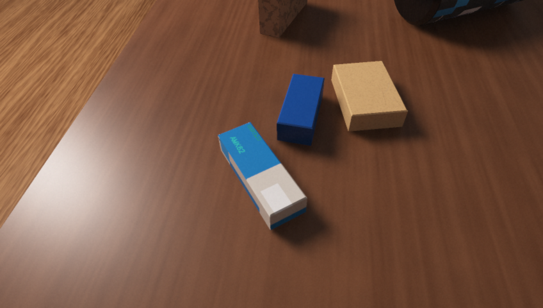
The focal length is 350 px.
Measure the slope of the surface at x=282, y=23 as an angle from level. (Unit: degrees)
90 degrees
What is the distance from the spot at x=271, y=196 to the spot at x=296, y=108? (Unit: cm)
7 cm
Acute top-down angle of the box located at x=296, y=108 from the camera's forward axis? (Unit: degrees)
16 degrees
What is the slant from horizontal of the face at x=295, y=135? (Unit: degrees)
90 degrees
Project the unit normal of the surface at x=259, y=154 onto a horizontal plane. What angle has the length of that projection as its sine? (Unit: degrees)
0 degrees
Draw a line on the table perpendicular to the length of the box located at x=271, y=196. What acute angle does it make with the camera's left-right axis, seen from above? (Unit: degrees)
28 degrees
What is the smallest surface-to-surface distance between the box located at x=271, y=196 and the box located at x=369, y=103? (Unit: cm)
6 cm
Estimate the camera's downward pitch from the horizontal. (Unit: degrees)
50 degrees
